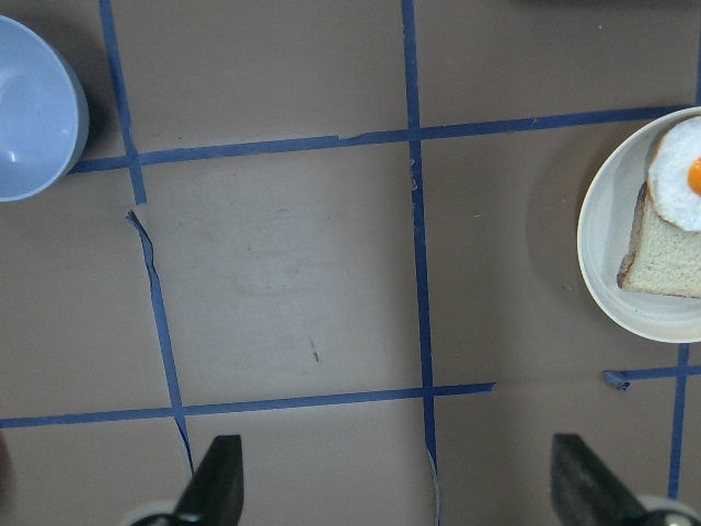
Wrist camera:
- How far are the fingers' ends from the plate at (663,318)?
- The plate at (663,318) is 15.6 inches away.
